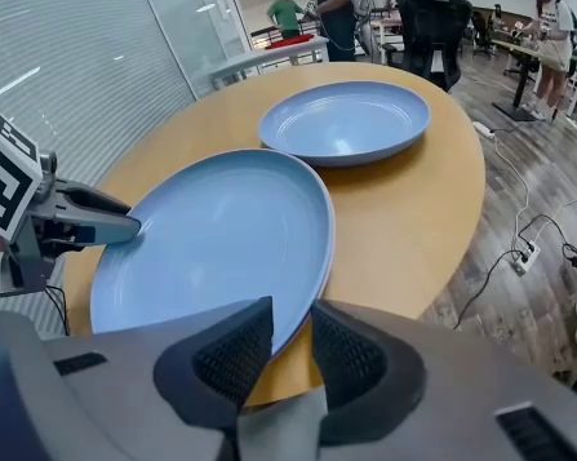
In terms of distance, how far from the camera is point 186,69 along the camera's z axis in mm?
961

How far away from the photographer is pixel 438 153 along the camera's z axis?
209 millimetres

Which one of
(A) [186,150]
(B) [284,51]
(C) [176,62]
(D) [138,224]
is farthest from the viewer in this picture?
(B) [284,51]

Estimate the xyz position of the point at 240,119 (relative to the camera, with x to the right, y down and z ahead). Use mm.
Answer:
(-120, -272, 426)

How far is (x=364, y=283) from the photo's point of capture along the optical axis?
15.5 cm

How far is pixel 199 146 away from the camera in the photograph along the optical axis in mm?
397

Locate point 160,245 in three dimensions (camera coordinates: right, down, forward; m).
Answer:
(-0.127, 0.018, 0.175)

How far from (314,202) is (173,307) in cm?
14.7

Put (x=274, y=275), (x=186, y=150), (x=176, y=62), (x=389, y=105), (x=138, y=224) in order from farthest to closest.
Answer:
(x=176, y=62)
(x=186, y=150)
(x=389, y=105)
(x=138, y=224)
(x=274, y=275)

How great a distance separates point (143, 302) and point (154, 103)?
3.522 feet

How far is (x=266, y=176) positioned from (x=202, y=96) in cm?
148.7

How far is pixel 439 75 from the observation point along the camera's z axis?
93.4 centimetres

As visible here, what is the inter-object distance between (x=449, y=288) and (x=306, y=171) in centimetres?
101.5

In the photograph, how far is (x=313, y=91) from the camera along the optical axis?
0.321 meters

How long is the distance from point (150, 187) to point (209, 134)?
0.190m

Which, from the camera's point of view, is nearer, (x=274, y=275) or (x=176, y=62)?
(x=274, y=275)

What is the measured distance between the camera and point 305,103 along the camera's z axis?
1.087 ft

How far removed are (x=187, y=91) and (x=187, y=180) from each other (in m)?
1.283

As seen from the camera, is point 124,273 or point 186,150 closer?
point 124,273

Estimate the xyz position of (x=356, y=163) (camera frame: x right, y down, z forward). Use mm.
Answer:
(78, -75, 205)

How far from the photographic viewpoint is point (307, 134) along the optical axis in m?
0.282

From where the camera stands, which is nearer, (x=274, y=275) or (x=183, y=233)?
(x=274, y=275)

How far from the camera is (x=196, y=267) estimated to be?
0.539ft
